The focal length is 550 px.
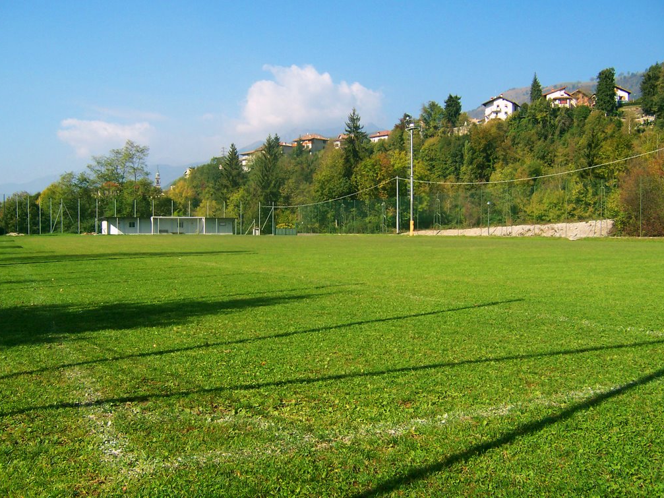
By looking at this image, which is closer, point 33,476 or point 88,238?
point 33,476

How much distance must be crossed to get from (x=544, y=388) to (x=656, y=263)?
14.6m

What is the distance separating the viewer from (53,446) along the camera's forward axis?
10.2 ft

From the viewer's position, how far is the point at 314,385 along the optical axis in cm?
428

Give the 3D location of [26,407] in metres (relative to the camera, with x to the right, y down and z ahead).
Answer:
(-2.07, 1.08, 3.73)

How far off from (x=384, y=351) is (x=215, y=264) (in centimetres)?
1300

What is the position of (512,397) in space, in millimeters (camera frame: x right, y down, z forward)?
(1295, 1064, 3962)

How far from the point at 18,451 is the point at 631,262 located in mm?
17792

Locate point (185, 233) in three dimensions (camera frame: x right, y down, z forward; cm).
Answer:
(-2099, -226, 7904)

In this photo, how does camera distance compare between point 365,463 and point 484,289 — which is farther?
point 484,289

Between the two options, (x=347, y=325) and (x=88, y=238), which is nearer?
(x=347, y=325)

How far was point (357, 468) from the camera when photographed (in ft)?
9.35

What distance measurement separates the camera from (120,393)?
13.5 feet

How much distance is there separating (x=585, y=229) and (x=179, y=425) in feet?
151

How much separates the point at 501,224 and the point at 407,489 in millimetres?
50457

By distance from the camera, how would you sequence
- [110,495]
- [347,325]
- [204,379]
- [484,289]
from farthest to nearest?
[484,289] > [347,325] > [204,379] > [110,495]

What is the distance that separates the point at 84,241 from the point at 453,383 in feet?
144

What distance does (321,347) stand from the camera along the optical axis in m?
5.57

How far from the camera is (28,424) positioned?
3.42 m

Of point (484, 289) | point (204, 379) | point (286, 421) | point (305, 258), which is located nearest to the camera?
point (286, 421)

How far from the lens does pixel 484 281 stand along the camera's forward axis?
461 inches

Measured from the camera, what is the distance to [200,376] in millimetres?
4566

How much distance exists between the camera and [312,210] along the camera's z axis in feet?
235
